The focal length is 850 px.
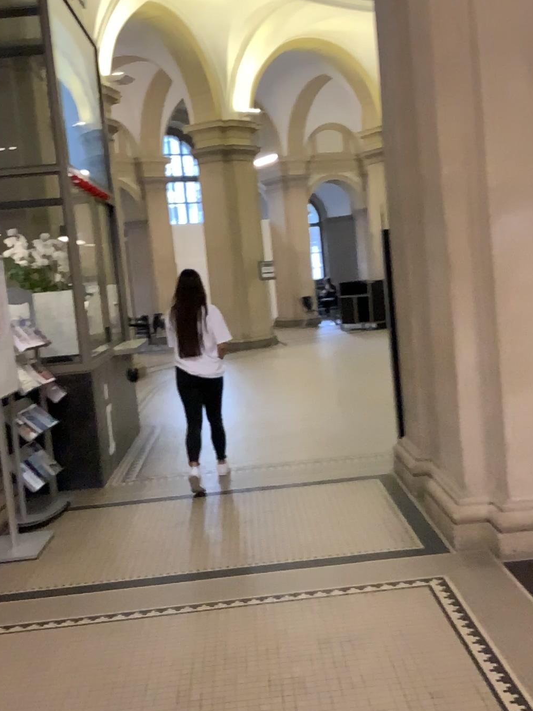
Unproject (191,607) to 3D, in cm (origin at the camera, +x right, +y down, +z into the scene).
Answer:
(-36, 120, 405)

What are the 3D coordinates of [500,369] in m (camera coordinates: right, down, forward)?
(1.21, 0.07, 4.36)

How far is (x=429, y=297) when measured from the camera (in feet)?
15.5

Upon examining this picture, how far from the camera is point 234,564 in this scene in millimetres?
4542

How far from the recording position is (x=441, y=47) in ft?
14.2

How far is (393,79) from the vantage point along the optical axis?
472cm

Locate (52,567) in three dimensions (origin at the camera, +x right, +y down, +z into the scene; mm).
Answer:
(-1192, 1181, 4763)

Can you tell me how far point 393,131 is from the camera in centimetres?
483

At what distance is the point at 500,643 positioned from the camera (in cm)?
336

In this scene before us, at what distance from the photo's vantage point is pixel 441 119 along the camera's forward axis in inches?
174

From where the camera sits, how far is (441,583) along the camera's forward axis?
403 centimetres

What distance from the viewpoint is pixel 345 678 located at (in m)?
3.21

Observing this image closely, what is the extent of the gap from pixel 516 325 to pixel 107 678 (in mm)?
2543
